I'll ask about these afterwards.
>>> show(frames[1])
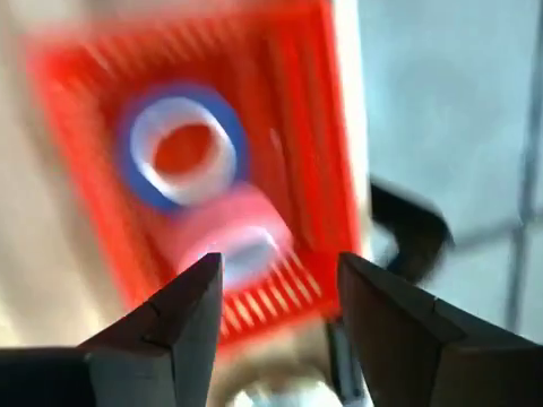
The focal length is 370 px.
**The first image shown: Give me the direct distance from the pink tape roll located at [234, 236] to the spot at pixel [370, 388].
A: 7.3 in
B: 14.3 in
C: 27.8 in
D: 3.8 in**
D

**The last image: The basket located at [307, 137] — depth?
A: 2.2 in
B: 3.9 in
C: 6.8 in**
C

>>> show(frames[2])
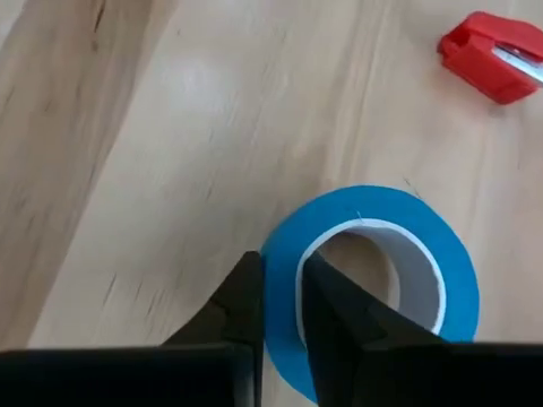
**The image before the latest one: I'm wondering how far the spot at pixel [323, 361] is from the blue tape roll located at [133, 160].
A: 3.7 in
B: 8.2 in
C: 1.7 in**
B

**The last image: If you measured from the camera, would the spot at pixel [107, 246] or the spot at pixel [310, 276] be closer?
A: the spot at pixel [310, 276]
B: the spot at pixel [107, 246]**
A

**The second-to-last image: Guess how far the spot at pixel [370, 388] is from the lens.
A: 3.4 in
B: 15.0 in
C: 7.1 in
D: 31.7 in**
A

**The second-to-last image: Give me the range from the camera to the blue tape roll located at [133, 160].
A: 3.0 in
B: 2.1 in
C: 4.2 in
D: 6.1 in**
D

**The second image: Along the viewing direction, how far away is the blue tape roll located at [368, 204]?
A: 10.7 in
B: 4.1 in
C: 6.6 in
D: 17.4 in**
B

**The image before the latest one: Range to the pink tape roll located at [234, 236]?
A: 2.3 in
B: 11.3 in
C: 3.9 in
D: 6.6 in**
D

